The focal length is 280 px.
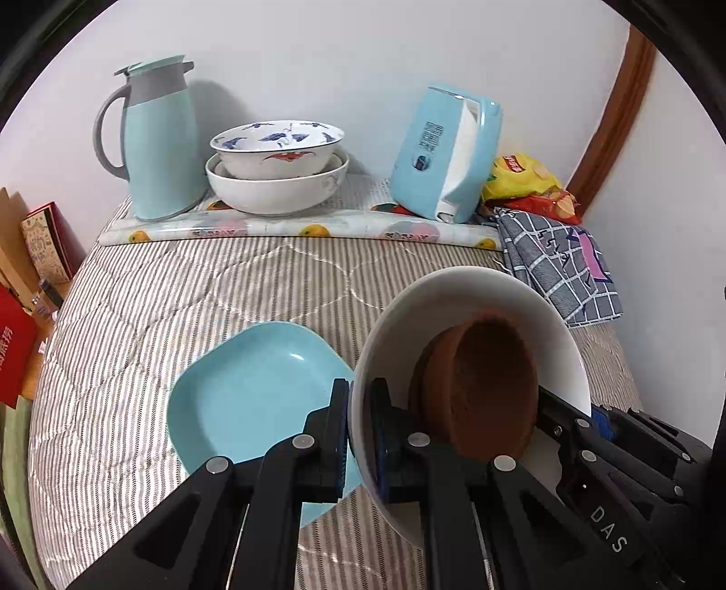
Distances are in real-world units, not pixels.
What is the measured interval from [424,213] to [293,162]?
20.2 cm

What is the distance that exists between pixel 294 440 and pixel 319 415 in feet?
0.051

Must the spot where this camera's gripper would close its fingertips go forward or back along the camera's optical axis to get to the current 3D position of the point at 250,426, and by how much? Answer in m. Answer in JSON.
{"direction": "forward", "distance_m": 0.064}

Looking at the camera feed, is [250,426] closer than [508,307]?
No

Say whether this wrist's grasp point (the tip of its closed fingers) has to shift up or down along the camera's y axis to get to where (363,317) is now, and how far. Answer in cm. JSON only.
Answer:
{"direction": "up", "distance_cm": 3.3}

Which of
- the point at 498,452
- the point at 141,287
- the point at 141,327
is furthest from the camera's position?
the point at 141,287

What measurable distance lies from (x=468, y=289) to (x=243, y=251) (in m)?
0.275

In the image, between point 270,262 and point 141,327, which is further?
point 270,262

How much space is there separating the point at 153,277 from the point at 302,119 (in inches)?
13.01

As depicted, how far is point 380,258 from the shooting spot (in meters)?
0.337

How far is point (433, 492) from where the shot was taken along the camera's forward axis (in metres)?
0.057

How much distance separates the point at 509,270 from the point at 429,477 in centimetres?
37.0

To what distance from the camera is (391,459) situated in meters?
0.072

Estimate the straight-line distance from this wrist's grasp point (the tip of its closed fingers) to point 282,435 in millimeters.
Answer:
106

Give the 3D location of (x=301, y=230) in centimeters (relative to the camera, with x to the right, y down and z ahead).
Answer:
(-6.9, -10.3, 32.2)

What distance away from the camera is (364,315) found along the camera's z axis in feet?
0.934

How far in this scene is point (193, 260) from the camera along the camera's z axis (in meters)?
0.291

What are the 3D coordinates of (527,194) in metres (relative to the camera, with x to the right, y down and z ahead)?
(0.303, -0.218, 0.400)

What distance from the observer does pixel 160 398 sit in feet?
0.645

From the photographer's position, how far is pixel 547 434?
10.3 cm

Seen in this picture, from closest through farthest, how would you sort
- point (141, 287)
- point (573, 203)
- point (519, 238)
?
point (141, 287) → point (519, 238) → point (573, 203)

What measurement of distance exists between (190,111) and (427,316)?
402 millimetres

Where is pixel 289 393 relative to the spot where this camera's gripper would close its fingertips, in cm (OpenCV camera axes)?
(-5.5, 2.8, 8.3)

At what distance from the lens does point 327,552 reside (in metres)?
0.154

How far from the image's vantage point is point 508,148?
43.6cm

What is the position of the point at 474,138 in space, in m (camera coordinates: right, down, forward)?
(0.135, -0.207, 0.256)

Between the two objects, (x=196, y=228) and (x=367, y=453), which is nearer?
(x=367, y=453)
